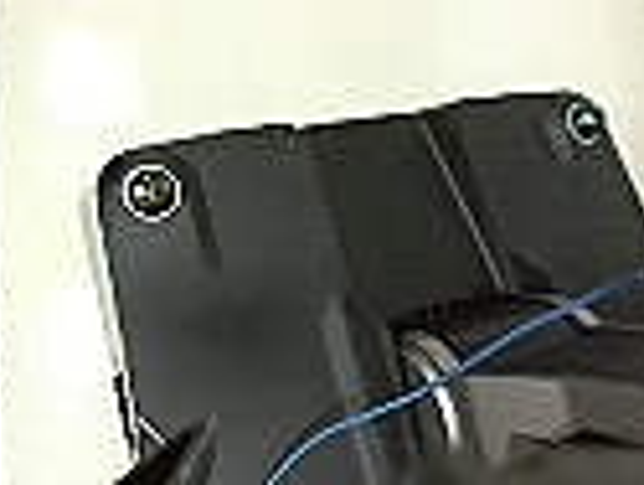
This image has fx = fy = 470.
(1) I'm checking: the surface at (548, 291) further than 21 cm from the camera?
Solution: yes
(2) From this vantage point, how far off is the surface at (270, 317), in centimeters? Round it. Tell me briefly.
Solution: Relative to the camera, the surface at (270, 317) sits at a depth of 42 cm.
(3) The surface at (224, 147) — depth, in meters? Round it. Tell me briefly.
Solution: From the viewpoint of this photo, the surface at (224, 147) is 0.45 m away.
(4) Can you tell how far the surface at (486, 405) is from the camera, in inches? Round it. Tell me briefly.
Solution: The distance from the camera to the surface at (486, 405) is 14 in.
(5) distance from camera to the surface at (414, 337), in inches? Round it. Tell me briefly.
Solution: The estimated depth of the surface at (414, 337) from the camera is 16 in.
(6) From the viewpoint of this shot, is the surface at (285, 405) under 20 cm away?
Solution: no
